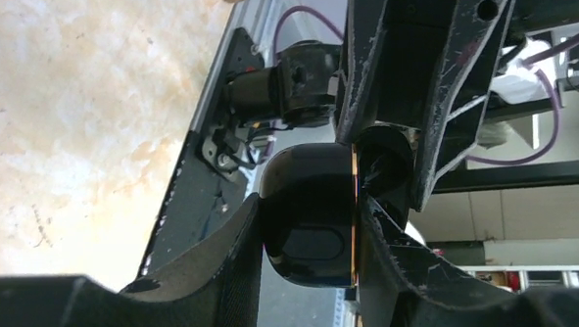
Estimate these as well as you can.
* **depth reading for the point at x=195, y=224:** 43.5cm
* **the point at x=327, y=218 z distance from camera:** 12.6cm
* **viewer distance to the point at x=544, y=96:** 46.9cm
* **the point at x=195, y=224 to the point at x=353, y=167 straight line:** 33.4cm
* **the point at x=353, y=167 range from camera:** 12.6cm
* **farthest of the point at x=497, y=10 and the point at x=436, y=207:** The point at x=436, y=207
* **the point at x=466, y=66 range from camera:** 15.4cm
